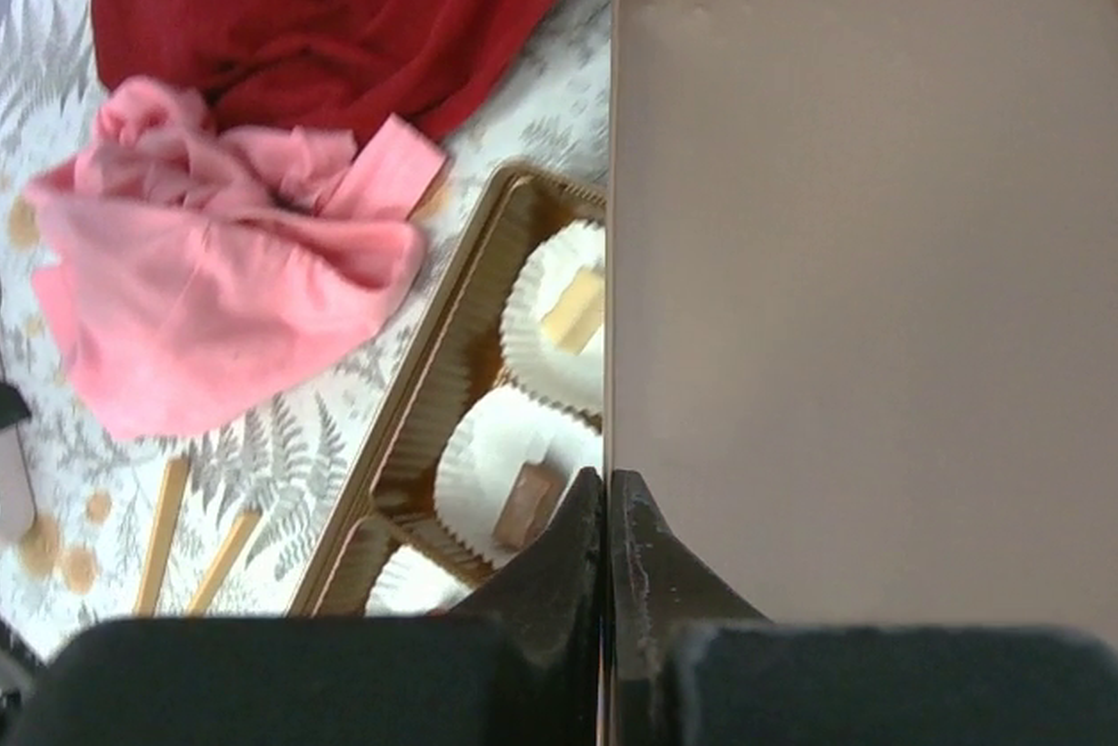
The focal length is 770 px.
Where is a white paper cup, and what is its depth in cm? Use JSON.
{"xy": [511, 433], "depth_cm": 34.9}
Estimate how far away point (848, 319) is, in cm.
17.4
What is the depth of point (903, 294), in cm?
18.0
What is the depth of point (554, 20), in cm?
37.5
